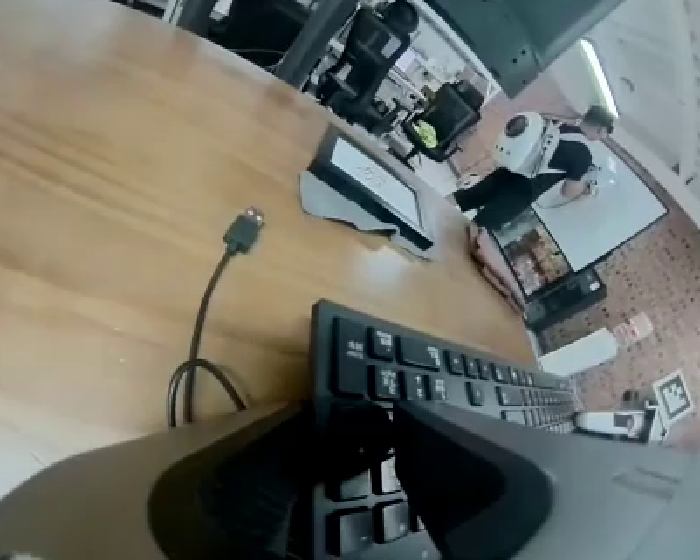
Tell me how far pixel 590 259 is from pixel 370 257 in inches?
86.33

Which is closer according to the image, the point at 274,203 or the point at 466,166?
the point at 274,203

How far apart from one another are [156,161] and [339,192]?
151mm

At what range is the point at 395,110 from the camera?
1593 mm

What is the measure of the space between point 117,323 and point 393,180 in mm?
303

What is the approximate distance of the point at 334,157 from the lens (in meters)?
0.24

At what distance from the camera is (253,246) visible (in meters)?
0.15

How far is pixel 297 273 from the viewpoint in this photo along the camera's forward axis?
162 millimetres

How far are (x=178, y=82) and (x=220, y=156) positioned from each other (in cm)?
11.0

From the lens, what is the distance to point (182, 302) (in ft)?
0.36

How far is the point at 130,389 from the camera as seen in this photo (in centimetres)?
7.8

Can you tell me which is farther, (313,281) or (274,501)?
(313,281)

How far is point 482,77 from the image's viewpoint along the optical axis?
2.46 meters

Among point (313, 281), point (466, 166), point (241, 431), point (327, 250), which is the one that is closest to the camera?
point (241, 431)

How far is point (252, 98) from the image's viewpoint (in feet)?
0.79

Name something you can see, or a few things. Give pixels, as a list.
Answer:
- loose cable (210, 302)

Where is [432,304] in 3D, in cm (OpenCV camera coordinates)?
(7.8, 2.3, 24.1)

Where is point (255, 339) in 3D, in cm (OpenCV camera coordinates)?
(-4.6, 2.9, 12.3)
